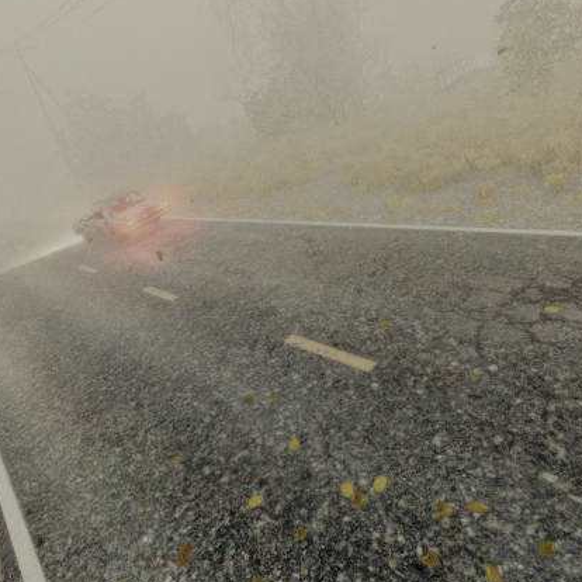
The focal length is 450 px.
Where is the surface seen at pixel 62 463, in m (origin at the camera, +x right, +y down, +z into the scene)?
(-2.86, 2.10, 5.93)

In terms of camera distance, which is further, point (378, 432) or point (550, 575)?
point (378, 432)

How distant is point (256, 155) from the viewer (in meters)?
20.0

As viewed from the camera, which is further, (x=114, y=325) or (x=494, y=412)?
(x=114, y=325)

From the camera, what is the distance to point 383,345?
5600mm

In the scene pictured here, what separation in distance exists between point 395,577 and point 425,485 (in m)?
0.72

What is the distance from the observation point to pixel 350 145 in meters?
16.8

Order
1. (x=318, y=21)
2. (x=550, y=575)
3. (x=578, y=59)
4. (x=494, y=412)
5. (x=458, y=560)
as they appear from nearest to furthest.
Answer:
(x=550, y=575) → (x=458, y=560) → (x=494, y=412) → (x=578, y=59) → (x=318, y=21)

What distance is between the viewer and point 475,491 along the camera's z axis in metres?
3.74

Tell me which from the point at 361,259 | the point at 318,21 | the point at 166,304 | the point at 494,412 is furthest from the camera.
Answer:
the point at 318,21

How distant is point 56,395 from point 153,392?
2089 mm

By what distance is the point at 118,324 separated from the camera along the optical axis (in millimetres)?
8940

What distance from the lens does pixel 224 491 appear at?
182 inches

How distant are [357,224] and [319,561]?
6.88 meters

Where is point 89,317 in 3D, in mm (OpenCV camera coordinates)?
(-4376, 506, 9835)

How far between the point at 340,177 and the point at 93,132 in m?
29.1

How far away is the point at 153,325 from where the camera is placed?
27.3ft

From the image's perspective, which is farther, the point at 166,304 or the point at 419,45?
the point at 419,45

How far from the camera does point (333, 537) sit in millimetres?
3847

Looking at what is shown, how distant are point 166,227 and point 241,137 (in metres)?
17.1

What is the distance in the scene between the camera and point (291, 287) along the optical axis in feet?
25.5

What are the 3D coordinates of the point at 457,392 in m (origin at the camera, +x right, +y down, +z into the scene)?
(1.62, 0.95, 4.59)
